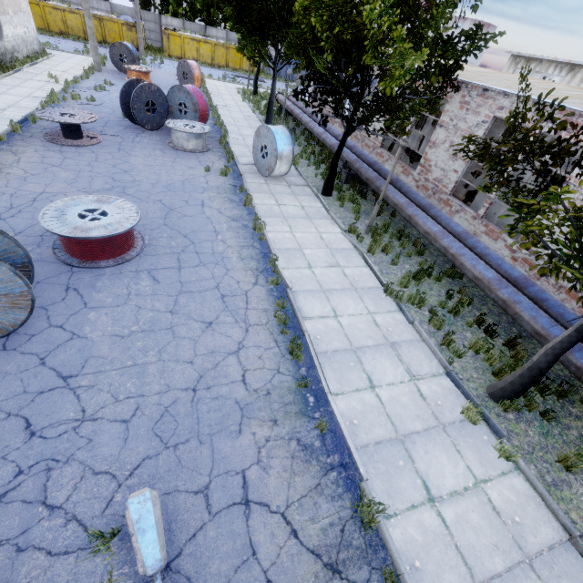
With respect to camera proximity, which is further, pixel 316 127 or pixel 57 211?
pixel 316 127

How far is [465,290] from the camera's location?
910 cm

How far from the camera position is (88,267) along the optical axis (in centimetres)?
694

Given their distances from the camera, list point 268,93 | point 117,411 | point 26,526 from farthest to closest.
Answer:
point 268,93
point 117,411
point 26,526

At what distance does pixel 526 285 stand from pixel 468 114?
7.98 m

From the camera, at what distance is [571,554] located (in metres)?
4.46

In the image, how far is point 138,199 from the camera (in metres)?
9.76

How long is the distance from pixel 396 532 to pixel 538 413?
14.7 ft

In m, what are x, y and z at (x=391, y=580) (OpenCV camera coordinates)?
(1.31, 3.79, 3.82)

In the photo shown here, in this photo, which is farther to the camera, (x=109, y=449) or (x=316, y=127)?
(x=316, y=127)

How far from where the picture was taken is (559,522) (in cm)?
477

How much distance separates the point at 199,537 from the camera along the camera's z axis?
12.4ft

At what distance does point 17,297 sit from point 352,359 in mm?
6339

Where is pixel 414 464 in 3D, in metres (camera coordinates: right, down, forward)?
(2.11, 2.97, 5.02)

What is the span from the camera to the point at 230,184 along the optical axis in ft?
39.4

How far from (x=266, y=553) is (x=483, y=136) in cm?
1437

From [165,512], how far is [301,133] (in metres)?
21.6

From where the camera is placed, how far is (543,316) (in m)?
6.87

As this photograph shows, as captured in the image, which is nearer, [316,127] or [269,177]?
[269,177]

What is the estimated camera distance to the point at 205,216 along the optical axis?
9797mm

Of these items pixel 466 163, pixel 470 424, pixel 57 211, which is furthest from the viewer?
pixel 466 163

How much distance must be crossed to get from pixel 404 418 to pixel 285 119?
2324 cm

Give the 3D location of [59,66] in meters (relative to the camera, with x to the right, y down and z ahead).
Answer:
(-17.27, -16.73, 21.72)
